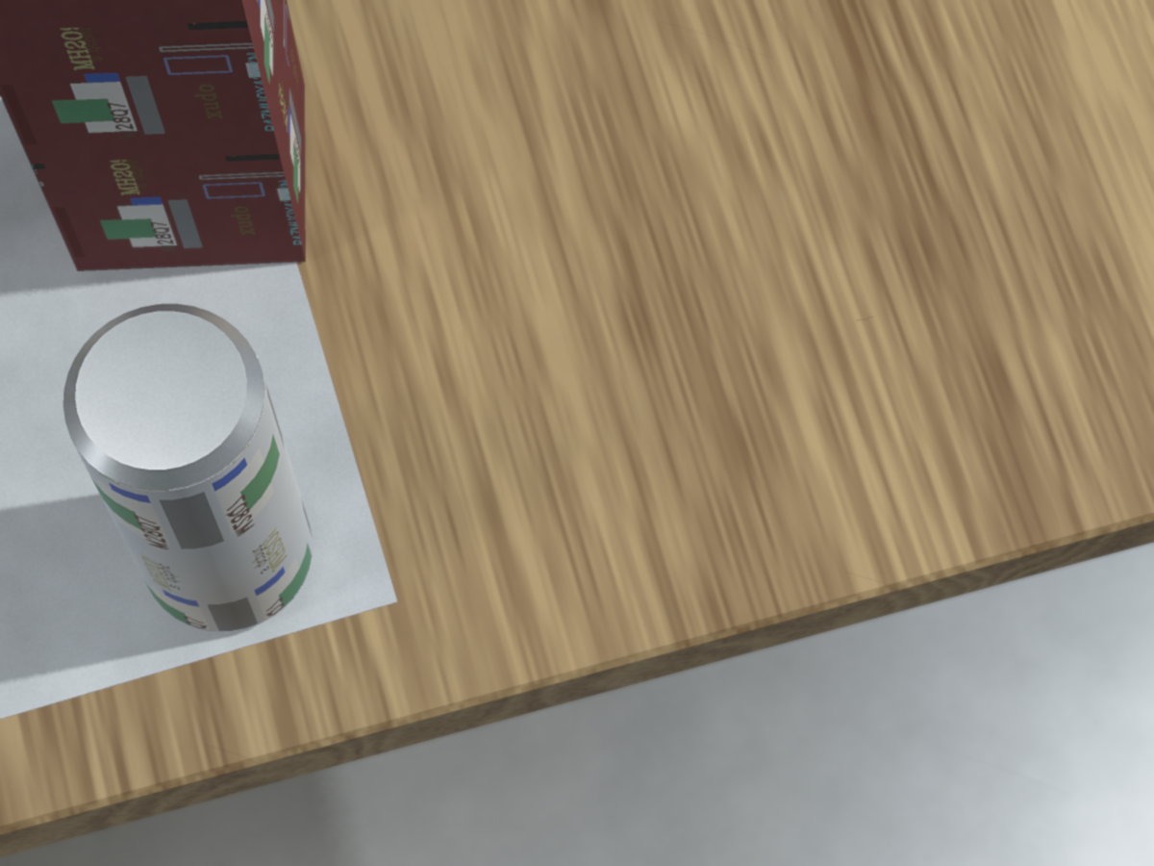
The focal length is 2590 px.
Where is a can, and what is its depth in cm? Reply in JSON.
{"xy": [190, 464], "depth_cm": 67.2}
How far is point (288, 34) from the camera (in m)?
0.811
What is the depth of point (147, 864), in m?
1.527
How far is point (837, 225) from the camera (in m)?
0.844
